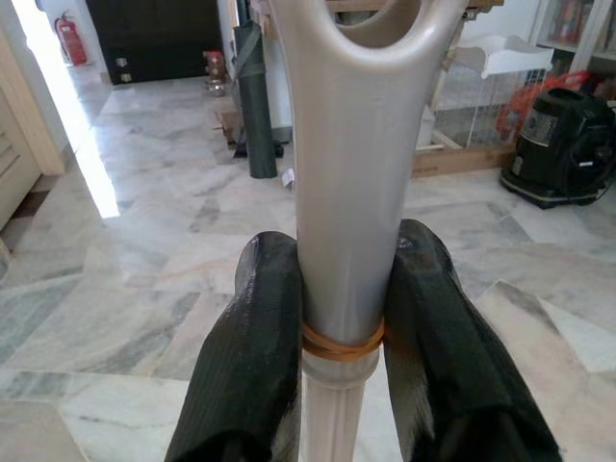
distance from the surface at column 371, row 269 to the surface at column 547, row 345 (centimeters) = 117.4
closer to viewer the surface at column 178, row 348 vs the surface at column 323, row 350 = surface at column 323, row 350
nearer item, the surface at column 327, row 379 vs the surface at column 547, row 345 = surface at column 327, row 379
